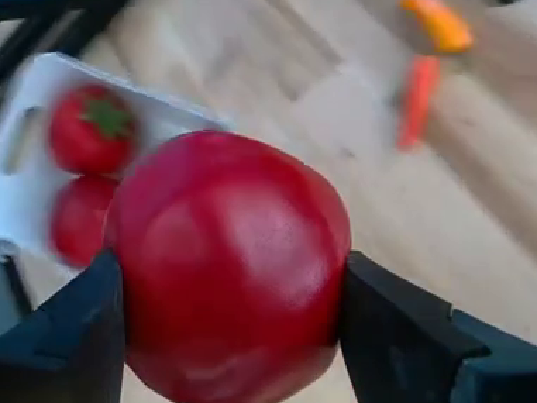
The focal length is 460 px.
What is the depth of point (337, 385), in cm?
26.8
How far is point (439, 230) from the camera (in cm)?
25.8
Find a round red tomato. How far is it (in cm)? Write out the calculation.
Location: (227, 236)
Opposite edges: (119, 258), (341, 288)
Size in pixels = sqrt((341 - 119)^2 + (288 - 258)^2) = 224 px
Physical size ≈ 4.7 cm
Depth = focal length * physical size / size in pixels = 460 * 4.7 / 224 = 9.7 cm
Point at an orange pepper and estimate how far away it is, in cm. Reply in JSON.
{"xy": [447, 28], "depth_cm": 26.4}
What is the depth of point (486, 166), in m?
0.252
